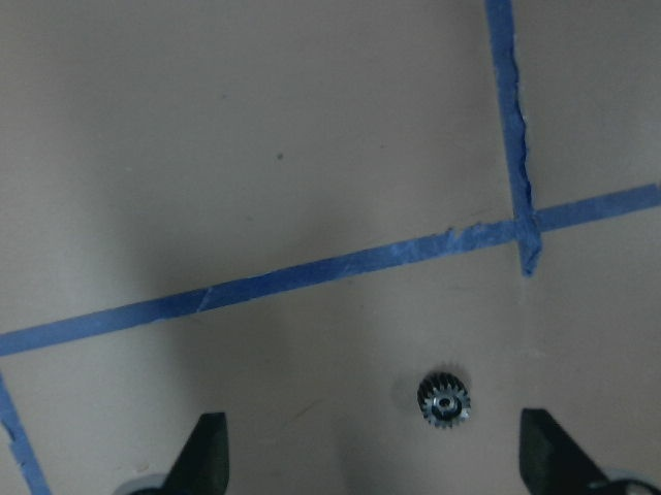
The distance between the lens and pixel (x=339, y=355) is 19.1 cm.
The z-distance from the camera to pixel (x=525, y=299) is 18.7 cm.
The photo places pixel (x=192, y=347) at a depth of 19.0 cm.
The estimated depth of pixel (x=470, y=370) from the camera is 19.3 cm.
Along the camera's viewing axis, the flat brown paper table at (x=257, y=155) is 17.3 cm out.
